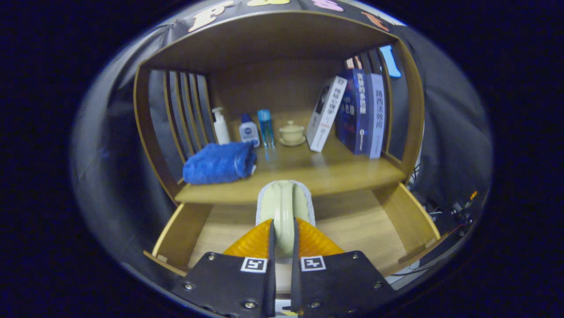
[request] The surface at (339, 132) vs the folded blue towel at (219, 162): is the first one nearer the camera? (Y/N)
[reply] N
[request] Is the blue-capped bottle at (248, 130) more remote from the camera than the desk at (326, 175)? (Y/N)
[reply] Y
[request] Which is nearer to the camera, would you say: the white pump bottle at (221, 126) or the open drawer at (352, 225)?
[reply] The open drawer
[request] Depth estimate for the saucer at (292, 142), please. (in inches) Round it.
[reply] 18 inches
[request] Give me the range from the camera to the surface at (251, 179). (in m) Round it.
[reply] 0.31 meters
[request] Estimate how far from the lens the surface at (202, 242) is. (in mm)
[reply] 264 millimeters
